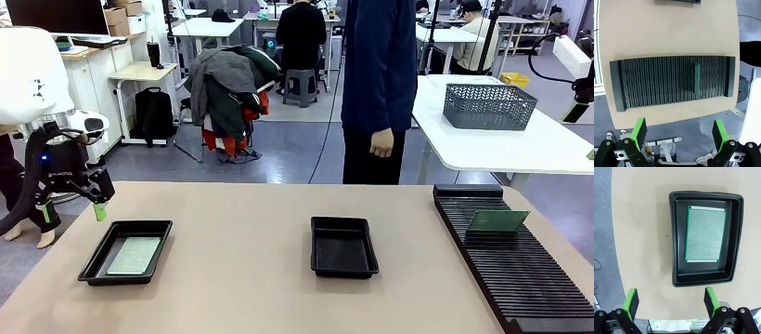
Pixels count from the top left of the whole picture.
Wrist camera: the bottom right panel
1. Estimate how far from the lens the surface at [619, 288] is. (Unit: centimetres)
roughly 136.7 centimetres
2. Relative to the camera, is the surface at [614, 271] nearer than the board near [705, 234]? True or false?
false
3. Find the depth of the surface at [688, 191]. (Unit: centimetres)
roughly 18.7 centimetres
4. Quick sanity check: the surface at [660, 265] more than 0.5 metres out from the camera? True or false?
false
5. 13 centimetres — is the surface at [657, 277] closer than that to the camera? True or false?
false
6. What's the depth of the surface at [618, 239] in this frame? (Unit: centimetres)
roughly 24.3 centimetres
